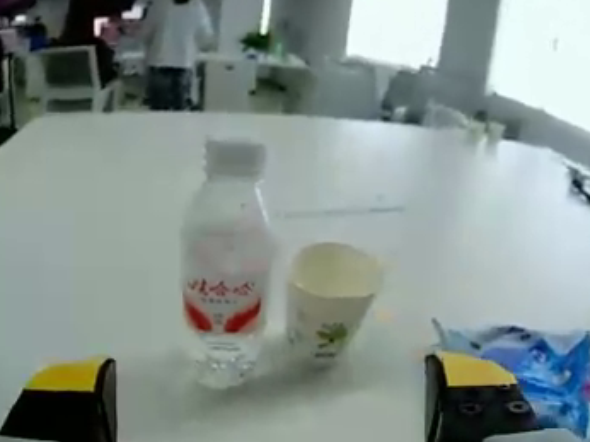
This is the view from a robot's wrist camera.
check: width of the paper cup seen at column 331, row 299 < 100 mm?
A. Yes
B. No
A. Yes
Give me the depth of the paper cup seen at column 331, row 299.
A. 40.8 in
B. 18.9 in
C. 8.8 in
C. 8.8 in
